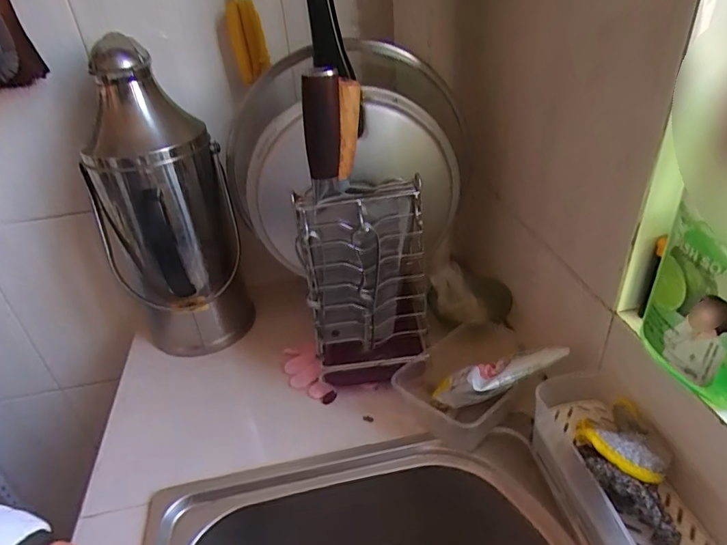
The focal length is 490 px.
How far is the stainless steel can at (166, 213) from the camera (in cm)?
65.7
